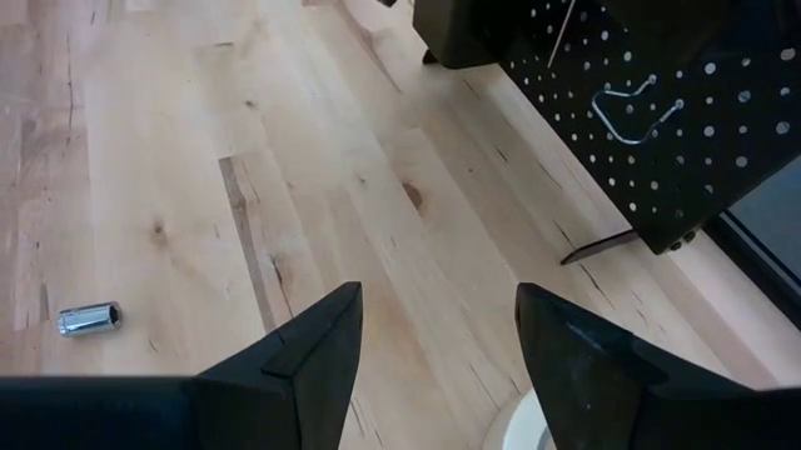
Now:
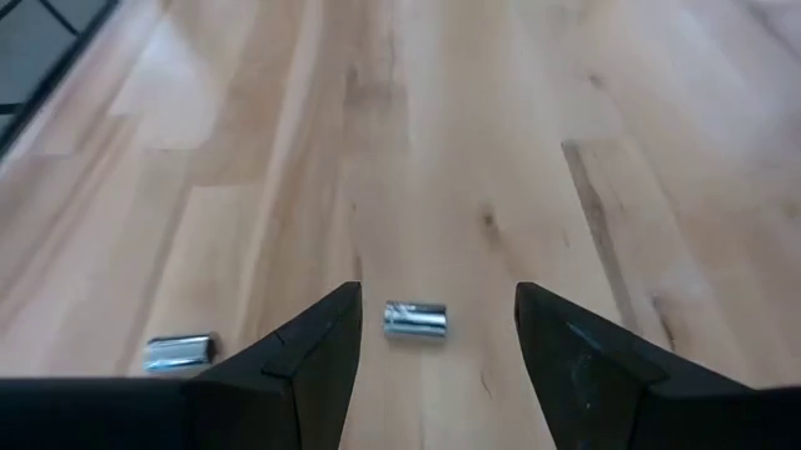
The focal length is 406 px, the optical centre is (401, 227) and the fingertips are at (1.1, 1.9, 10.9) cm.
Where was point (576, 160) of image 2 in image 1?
[228, 171]
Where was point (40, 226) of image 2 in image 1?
out of view
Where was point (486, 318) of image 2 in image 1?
[155, 303]
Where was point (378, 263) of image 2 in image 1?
[63, 284]
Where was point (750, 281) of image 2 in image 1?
[332, 231]
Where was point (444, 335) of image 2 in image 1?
[118, 324]
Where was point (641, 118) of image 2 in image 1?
[279, 130]
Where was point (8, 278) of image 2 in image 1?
out of view
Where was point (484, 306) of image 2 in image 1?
[154, 295]
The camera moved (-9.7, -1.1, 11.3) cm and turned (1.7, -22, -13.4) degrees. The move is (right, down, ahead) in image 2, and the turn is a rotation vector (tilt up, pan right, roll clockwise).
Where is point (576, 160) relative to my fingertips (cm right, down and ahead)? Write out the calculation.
In image 1: (228, 171)
Lens distortion: small
Without the rotation = (228, 171) rotated by (-1.7, 22, 13.4) degrees = (407, 169)
Disparity in x = 407 − 576 = -169 px
Pixels from centre = 407 − 401 = 6 px
Depth = (focal length × move right − pixels from centre × move ahead) ÷ disparity = (406 × (-9.7) − 6 × 11.3) ÷ (-169) = (-3938.2 − 67.8) ÷ (-169) = -4006 ÷ (-169) = 23.7 cm
Right of the camera = (x − centre x) × depth ÷ focal length = (576 − 401) × 23.7 ÷ 406 = 10.2 cm
Down from the camera = (y − centre y) × depth ÷ focal length = (160 − 227) × 23.7 ÷ 406 = -3.9 cm
From the fingertips = (right, down, depth) − fingertips = (10.2, -3.9, 23.7) − (1.1, 1.9, 10.9) = (9.1, -5.8, 12.8) cm
Between the fingers? no
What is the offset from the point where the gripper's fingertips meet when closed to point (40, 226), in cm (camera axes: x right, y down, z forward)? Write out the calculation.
In image 1: out of view, so can't triangulate
Depth by eye ≈ 23.2 cm
Right of the camera ≈ -20.9 cm
Down from the camera ≈ 0.0 cm
From the fingertips = (right, down, depth) − fingertips = (-20.9, 0.0, 23.2) − (1.1, 1.9, 10.9) = (-22.0, -1.9, 12.3) cm
Between the fingers? no
